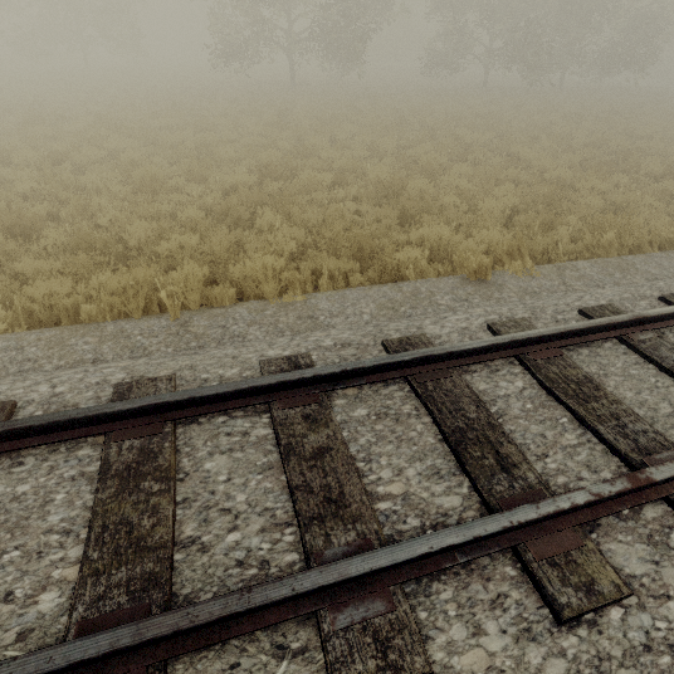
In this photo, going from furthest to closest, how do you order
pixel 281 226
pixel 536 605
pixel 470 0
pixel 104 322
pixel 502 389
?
pixel 470 0 > pixel 281 226 > pixel 104 322 > pixel 502 389 > pixel 536 605

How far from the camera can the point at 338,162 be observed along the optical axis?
10.6 m

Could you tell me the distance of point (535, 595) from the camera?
7.48ft

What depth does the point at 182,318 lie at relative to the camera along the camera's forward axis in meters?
4.62

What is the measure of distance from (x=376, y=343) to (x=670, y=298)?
12.4 feet

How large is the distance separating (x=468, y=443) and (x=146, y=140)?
46.8ft

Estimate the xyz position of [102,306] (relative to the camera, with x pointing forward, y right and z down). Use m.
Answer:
(4.78, -2.80, -0.38)

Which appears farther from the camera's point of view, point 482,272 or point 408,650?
point 482,272

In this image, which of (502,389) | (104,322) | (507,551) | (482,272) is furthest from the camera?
(482,272)

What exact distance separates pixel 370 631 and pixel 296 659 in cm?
38

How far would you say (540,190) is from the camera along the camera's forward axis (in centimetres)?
889

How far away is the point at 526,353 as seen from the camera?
3929 mm

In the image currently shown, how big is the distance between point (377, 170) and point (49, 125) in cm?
1221

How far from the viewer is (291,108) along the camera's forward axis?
20946mm

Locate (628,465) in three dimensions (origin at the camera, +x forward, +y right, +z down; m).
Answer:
(2.97, 2.12, 0.93)

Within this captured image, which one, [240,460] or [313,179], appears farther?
[313,179]

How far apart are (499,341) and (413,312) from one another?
1278 mm

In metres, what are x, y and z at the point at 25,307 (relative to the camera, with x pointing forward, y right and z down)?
(4.94, -3.84, -0.37)

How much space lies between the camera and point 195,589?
7.41 feet

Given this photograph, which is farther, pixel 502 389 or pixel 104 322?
pixel 104 322

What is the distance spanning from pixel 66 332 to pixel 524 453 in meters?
4.62

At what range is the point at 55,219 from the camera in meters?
7.82

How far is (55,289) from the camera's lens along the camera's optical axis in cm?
502
